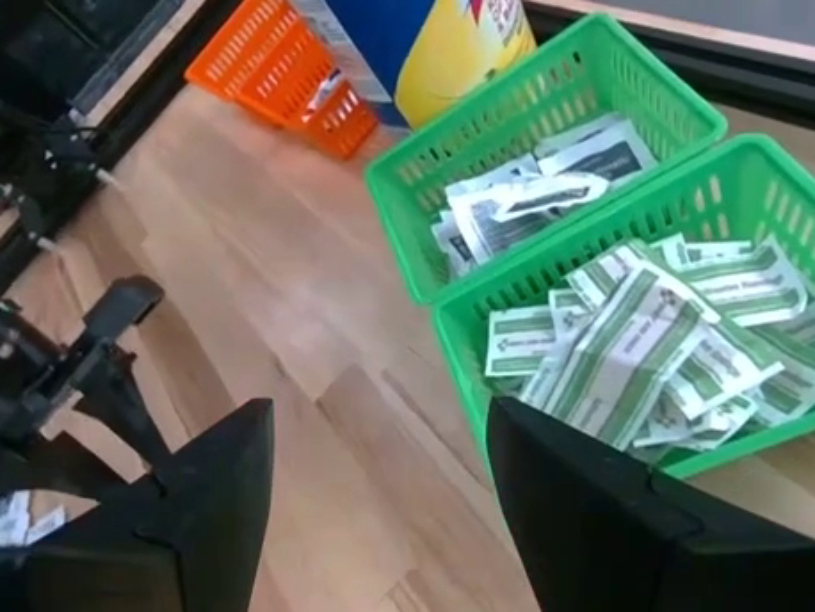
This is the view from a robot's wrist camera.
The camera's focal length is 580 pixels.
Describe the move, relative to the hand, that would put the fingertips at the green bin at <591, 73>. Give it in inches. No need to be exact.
Right: 5 in; up: 3 in; forward: 10 in.

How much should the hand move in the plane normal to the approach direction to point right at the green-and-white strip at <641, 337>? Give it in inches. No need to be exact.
Right: 4 in; down: 1 in.

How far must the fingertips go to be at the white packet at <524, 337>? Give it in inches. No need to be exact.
7 in.

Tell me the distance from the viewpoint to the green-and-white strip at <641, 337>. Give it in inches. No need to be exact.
8 in.

